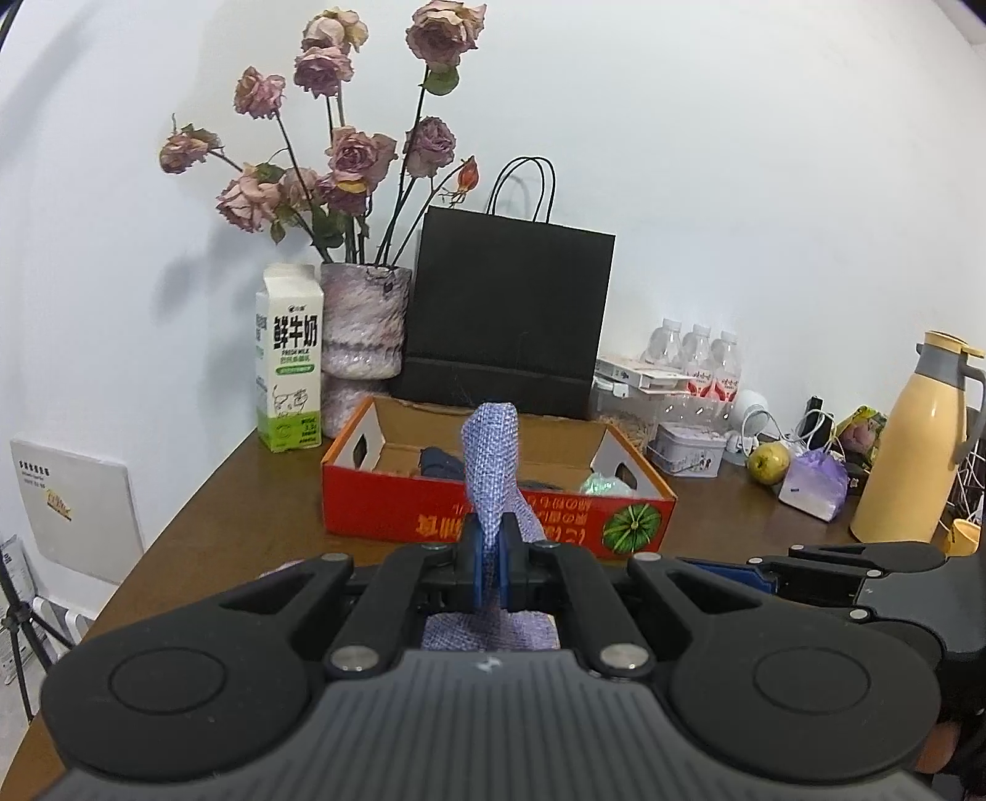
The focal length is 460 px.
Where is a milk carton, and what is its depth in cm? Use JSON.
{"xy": [289, 301], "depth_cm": 49.7}
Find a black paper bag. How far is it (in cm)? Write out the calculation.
Position in the image: (508, 301)
Endpoints: (411, 301), (600, 331)
Apparent size = √((600 − 411)² + (331 − 301)²) = 191 px
Real size ≈ 25.0 cm
Depth = focal length × real size ÷ apparent size = 460 × 25.0 ÷ 191 = 60.2 cm
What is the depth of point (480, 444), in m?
0.16
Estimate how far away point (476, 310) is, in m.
0.58
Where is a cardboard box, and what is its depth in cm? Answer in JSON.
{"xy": [374, 493], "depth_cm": 38.3}
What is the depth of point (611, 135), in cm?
62.5
